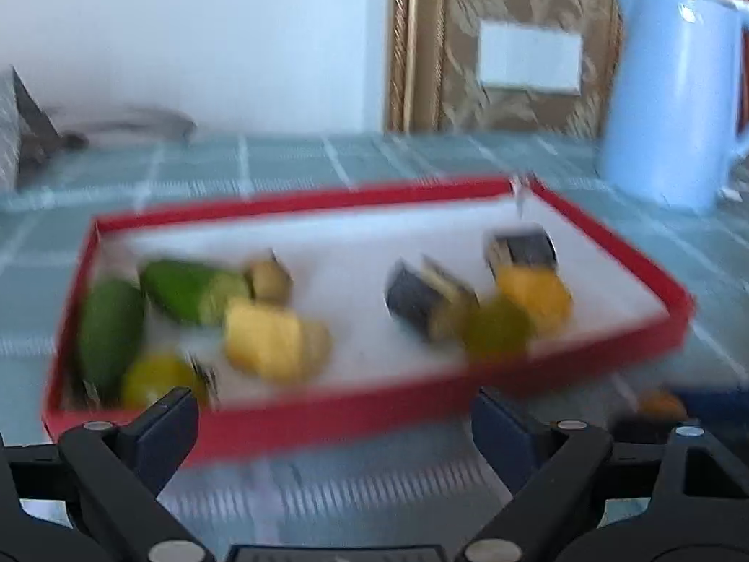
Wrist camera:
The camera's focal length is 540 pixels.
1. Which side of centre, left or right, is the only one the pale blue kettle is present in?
Right
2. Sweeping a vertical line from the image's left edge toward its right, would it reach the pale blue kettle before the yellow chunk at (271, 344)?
No
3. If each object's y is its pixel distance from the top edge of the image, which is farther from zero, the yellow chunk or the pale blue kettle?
The yellow chunk
